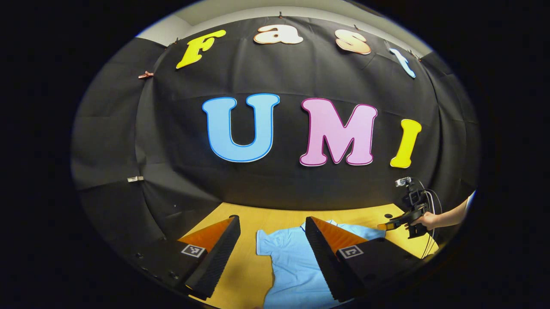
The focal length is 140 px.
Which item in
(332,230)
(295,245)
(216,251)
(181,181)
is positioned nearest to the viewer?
(216,251)

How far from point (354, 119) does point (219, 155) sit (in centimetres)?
60.5

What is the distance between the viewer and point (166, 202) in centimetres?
58.9

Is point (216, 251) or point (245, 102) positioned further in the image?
point (245, 102)

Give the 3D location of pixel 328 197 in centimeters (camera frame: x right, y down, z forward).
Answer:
(27.6, 23.0, 63.1)

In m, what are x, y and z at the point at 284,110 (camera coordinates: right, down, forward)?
(0.041, -0.204, 0.498)

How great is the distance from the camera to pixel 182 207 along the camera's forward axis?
2.145ft

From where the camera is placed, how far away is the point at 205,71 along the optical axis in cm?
47.7

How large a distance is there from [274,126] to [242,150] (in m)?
0.17

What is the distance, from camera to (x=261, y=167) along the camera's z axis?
60.0cm

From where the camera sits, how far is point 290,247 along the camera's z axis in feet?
1.38

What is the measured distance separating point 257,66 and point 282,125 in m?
0.32

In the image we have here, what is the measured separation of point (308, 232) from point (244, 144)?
1.556 ft

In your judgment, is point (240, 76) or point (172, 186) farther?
point (172, 186)

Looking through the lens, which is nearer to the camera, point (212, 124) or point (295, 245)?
point (295, 245)

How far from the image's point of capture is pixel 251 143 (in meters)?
0.55

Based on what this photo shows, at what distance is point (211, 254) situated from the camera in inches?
2.56

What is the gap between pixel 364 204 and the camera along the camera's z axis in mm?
628

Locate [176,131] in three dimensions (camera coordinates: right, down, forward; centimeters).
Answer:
(-50.8, -15.5, 57.2)

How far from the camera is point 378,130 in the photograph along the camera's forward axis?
1.545 ft

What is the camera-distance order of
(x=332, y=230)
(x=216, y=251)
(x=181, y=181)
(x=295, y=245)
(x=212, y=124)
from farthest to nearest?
(x=181, y=181)
(x=212, y=124)
(x=295, y=245)
(x=332, y=230)
(x=216, y=251)

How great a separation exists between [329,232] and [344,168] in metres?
0.53

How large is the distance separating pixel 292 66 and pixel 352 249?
24.79 inches
